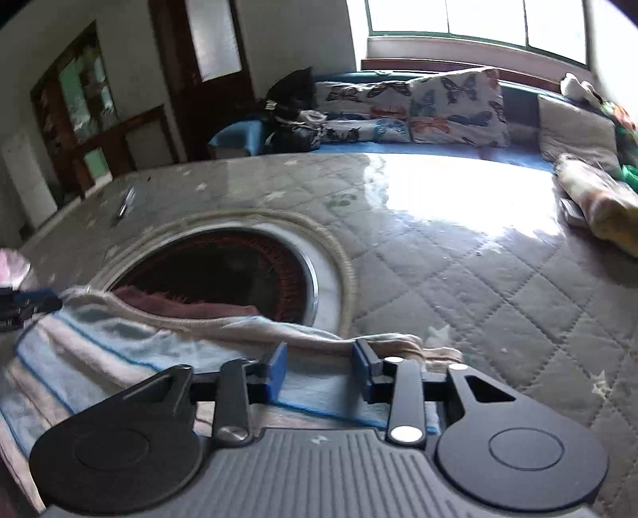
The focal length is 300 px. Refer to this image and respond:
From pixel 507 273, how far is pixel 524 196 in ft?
0.535

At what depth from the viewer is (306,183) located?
1.206 ft

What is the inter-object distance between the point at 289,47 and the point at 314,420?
219.6 centimetres

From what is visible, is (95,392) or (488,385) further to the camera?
(95,392)

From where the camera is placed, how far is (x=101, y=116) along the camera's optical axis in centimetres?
200.9

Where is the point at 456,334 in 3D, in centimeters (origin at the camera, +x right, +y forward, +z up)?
(8.8, 17.3, -3.9)

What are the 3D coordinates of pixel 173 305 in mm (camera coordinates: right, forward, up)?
(-125, 230, -26)

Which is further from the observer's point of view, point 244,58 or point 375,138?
point 244,58

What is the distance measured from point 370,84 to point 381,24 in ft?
3.646

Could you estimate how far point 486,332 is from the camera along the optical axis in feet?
0.554

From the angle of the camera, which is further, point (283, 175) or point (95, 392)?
point (283, 175)

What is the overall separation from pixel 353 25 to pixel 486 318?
211.6 centimetres

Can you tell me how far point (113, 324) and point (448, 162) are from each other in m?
0.453

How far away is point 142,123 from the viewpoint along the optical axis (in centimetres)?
207.2

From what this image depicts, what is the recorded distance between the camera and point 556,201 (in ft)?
0.909

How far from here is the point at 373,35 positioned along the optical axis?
187.7 centimetres

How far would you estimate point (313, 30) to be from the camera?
57.46 inches

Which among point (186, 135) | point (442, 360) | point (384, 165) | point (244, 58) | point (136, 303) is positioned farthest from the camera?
point (186, 135)

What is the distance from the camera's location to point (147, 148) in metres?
2.471

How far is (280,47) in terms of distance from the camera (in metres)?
1.590

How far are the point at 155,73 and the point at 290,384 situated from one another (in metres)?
2.971

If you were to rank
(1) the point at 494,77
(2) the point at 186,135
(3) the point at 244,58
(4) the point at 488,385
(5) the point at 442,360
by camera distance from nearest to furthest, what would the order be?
(4) the point at 488,385, (5) the point at 442,360, (1) the point at 494,77, (3) the point at 244,58, (2) the point at 186,135

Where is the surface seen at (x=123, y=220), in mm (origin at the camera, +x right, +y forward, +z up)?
(-314, 391, 88)
